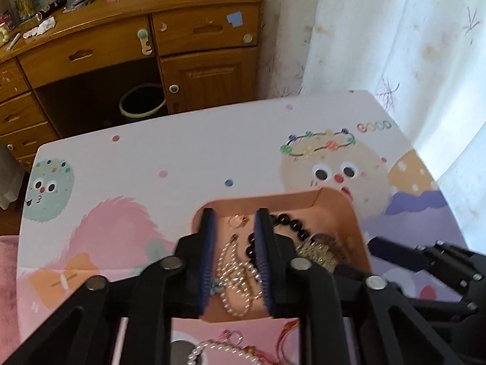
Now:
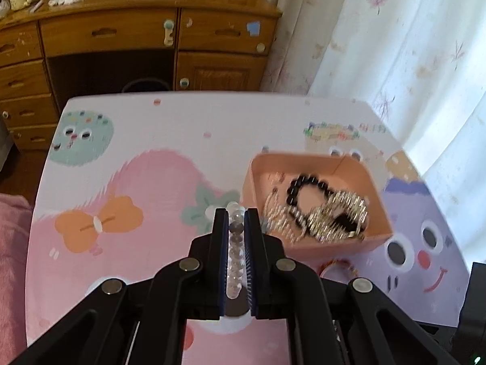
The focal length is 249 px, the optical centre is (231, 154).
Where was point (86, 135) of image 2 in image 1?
[51, 187]
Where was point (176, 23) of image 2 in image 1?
[150, 30]
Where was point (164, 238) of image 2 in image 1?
hidden
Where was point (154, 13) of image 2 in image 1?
[124, 26]
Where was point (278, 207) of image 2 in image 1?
[234, 262]
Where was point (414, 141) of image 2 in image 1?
[427, 136]
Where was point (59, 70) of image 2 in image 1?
[49, 96]
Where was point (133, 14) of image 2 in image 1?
[104, 31]
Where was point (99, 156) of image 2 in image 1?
[62, 210]
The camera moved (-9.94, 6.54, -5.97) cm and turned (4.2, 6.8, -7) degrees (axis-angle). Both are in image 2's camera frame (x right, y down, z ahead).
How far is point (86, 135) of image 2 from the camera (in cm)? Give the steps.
Match in image 1: (51, 187)
Lens distortion: too large to triangulate
Depth: about 33.3 cm
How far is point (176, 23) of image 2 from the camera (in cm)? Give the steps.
Match in image 1: (150, 30)
Lens distortion: too large to triangulate
Depth: about 70.9 cm
